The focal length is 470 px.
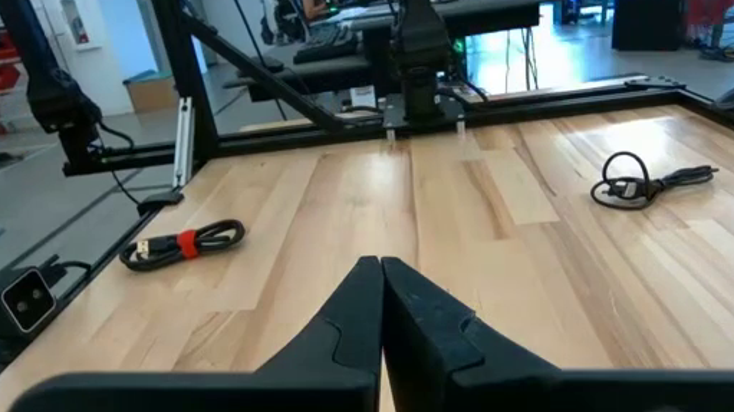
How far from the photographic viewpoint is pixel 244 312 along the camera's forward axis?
39.0 centimetres

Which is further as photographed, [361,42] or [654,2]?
[654,2]

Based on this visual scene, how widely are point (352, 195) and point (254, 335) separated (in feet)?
0.807

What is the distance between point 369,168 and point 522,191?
21.1cm

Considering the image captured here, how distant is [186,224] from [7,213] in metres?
2.989

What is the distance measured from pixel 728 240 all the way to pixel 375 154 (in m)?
0.424

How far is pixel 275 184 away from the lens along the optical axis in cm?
63.7

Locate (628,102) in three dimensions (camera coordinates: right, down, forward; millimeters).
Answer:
(398, -158, 725)

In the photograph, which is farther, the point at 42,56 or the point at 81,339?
the point at 42,56

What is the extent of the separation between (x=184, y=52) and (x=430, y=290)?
0.752 m

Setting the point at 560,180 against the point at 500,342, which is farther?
the point at 560,180

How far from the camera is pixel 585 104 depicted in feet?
2.398

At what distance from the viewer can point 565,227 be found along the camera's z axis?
445 millimetres

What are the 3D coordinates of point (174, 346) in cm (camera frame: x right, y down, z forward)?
(-15.2, 11.1, 36.1)

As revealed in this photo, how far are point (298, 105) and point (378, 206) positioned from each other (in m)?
0.321

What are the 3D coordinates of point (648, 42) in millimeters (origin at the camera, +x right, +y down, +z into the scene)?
(2390, -1394, 4028)

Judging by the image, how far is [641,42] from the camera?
4050mm

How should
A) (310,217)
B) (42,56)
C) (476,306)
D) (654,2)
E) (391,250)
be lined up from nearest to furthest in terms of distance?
(476,306)
(391,250)
(310,217)
(42,56)
(654,2)

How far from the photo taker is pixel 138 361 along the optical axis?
35.1 cm

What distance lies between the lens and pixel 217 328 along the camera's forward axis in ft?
1.229

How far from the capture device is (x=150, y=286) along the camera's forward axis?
1.447ft

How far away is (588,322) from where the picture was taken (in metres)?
0.336

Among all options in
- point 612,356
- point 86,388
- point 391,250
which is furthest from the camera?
point 391,250
